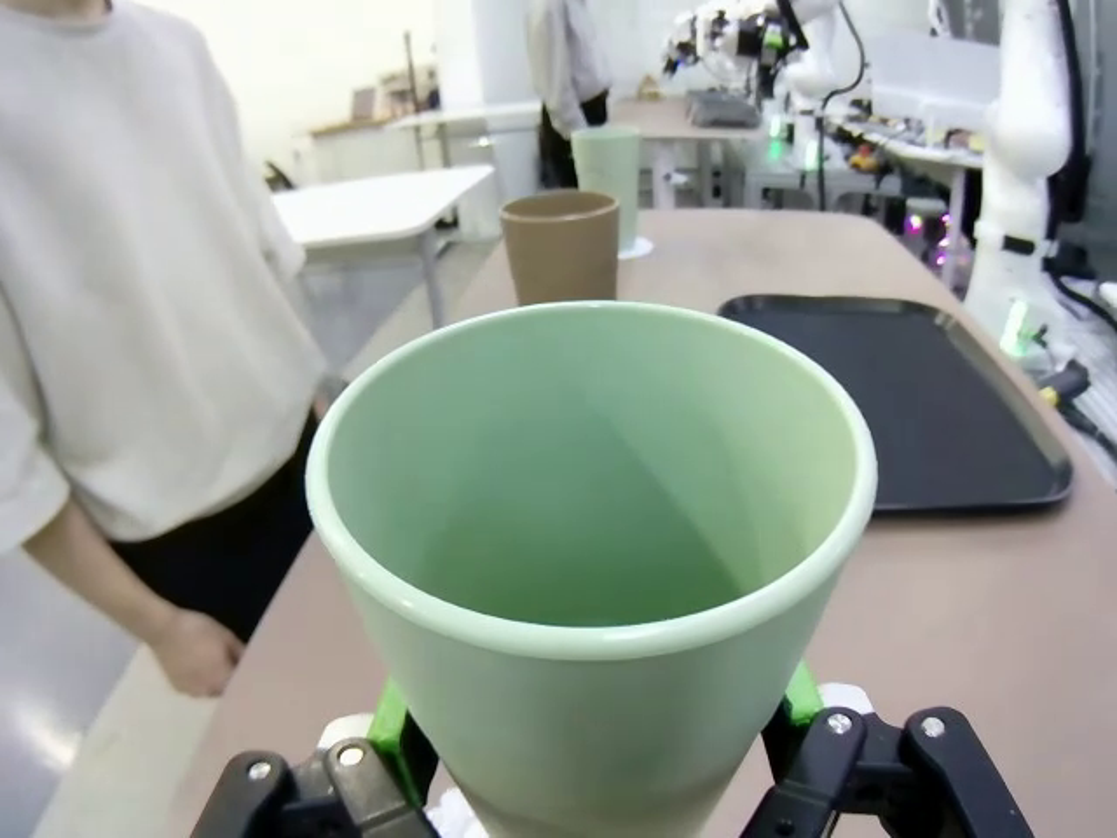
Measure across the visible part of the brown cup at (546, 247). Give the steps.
True size ≈ 7.6 cm
Endpoints: (506, 250), (616, 243)
Size in the image = √((616 − 506)² + (250 − 243)²) = 110 px
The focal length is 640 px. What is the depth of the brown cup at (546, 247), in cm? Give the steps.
Depth = focal length × true size ÷ size in the image = 640 × 7.6 ÷ 110 = 44.2 cm
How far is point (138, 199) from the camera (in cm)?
42.9
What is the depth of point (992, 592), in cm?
30.4
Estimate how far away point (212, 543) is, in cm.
52.9
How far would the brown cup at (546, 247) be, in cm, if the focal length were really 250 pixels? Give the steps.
Depth = focal length × true size ÷ size in the image = 250 × 7.6 ÷ 110 = 17.3 cm
